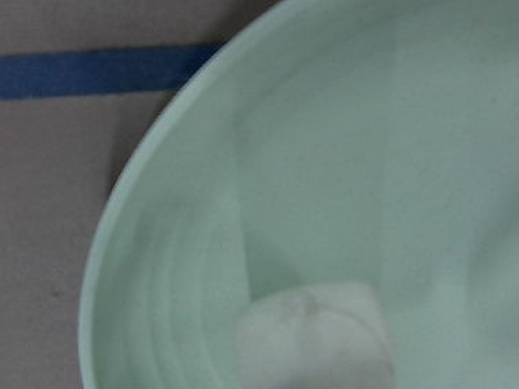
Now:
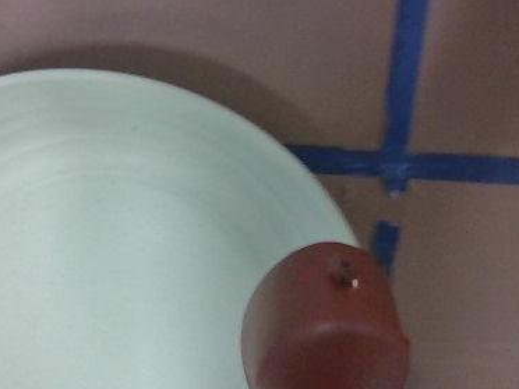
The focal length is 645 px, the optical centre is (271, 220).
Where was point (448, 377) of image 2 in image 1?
out of view
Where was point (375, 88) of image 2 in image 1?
out of view
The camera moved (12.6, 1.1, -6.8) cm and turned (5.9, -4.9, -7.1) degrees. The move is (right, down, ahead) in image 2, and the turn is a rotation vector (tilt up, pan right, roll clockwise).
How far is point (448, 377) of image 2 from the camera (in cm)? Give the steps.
Same point in image 1: out of view, so can't triangulate
Depth by eye ≈ 26.7 cm
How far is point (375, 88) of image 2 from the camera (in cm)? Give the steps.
Same point in image 1: out of view, so can't triangulate
Depth by eye ≈ 22.3 cm
